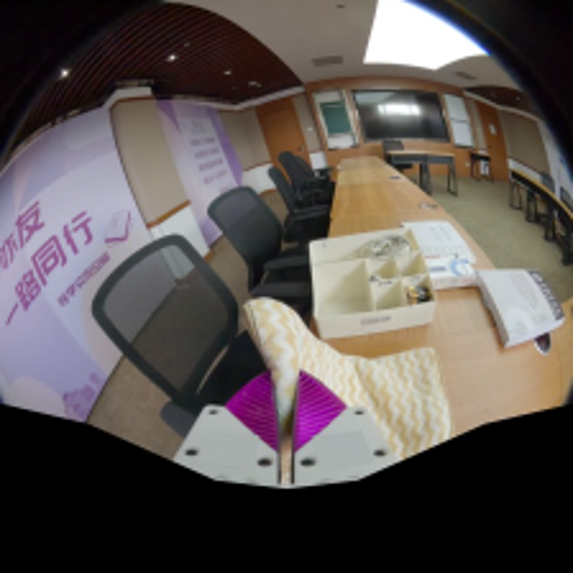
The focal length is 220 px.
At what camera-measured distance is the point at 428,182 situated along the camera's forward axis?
2.943m

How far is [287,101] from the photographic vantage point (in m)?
3.931

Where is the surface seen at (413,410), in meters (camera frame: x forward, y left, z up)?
(0.228, -0.169, -0.167)

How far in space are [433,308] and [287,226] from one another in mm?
1452

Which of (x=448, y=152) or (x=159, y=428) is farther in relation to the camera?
(x=448, y=152)

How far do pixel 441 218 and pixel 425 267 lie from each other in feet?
1.617

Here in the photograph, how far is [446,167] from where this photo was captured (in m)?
3.721

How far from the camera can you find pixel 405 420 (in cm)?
22.0

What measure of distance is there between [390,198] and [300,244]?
0.803m

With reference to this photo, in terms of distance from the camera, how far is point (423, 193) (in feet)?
3.046

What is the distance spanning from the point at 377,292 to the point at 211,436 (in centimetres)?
36.4

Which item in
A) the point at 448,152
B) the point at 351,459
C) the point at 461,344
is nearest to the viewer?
the point at 351,459

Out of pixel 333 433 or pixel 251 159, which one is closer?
pixel 333 433

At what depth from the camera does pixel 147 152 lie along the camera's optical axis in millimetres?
1758

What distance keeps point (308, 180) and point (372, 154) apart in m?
3.449

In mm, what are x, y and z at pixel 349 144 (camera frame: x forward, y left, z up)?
(4338, -1458, 3305)

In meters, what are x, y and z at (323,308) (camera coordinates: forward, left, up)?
(0.449, -0.074, -0.046)

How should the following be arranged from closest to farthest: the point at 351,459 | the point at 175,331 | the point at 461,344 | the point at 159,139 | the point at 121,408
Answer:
the point at 351,459 → the point at 461,344 → the point at 175,331 → the point at 121,408 → the point at 159,139

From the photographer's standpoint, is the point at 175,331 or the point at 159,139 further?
the point at 159,139

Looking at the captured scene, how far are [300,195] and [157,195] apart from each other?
1555 millimetres

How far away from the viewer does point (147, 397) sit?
1.220 meters

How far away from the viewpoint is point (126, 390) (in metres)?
1.297

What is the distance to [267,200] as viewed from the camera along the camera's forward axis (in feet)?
15.760
